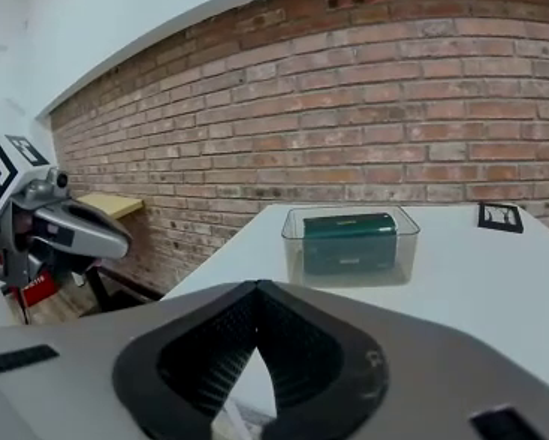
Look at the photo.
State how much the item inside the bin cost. Can't tell from the photo.
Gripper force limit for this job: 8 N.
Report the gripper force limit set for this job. The gripper force limit is 8 N.
Give the depth of the container near (352, 244) relative to the camera. Answer in centimeters. about 34.2 centimeters
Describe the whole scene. A white tabletop stands before a red brick wall, with a see-through bin holding a dark green object and a black-and-white square marker near the right edge. Black gripper fingers fill the bottom of the view. On the left is a grey and white mechanical device, with a yellowish ledge against the wall behind it.
hey which is further back, the point at (222, 87) or the point at (284, 241) the point at (222, 87)
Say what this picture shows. A gripper is over a white table that holds a clear plastic bin with a dark green item in it, in front of a brick wall.
distance from camera to the point at (83, 104), in centimeters? about 105.9 centimeters
